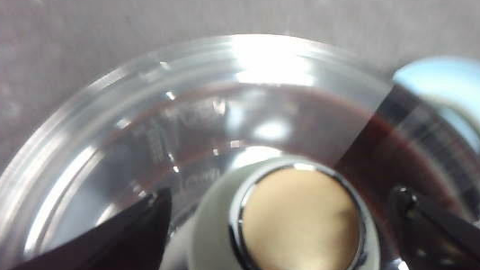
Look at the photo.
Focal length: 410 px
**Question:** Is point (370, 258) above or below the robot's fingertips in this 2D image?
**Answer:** below

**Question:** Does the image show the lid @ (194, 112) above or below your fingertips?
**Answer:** above

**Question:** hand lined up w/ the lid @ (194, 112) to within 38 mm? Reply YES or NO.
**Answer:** NO

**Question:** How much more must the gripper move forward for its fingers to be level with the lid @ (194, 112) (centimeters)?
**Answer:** 10.9

